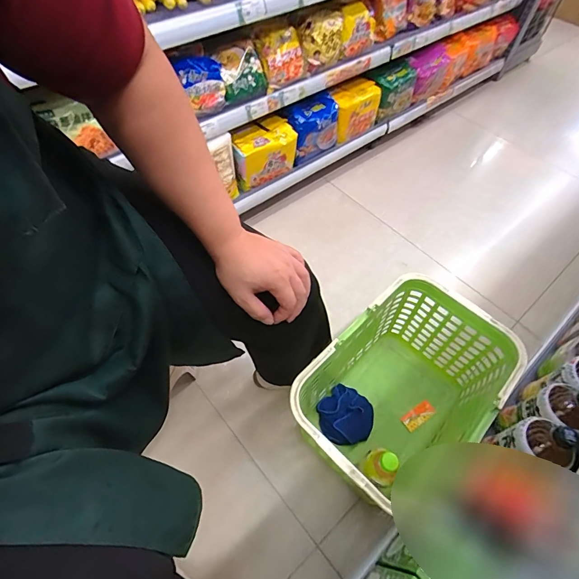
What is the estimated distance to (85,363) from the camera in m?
0.39

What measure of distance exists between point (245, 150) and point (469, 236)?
874 mm

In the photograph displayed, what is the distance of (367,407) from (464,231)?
85.6 cm

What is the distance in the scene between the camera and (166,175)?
372mm

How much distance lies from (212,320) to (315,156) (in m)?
0.88

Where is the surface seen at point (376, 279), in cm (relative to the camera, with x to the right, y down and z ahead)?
(27.7, -3.1, 115.2)

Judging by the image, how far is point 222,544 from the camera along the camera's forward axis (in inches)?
28.40

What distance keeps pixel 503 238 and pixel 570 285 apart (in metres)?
0.27

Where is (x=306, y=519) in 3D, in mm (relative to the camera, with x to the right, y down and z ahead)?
(35, 475, 745)

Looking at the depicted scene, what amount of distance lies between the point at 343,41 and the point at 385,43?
0.672 ft

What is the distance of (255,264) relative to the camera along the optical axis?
0.42 meters

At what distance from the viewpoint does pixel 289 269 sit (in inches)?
17.36

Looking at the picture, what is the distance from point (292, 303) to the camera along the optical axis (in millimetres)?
446

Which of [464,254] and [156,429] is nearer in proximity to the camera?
[156,429]

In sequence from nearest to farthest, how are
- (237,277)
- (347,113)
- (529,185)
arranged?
(237,277) < (347,113) < (529,185)

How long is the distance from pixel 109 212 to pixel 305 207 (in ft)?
3.38

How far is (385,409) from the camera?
0.88 meters

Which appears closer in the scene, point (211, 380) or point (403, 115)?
point (211, 380)

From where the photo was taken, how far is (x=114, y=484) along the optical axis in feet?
1.11

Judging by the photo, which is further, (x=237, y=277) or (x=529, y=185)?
(x=529, y=185)

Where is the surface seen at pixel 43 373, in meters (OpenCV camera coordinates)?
(-0.234, 0.080, 0.343)

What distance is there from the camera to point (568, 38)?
6.806 feet

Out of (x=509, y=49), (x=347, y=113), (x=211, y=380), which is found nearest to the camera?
(x=211, y=380)
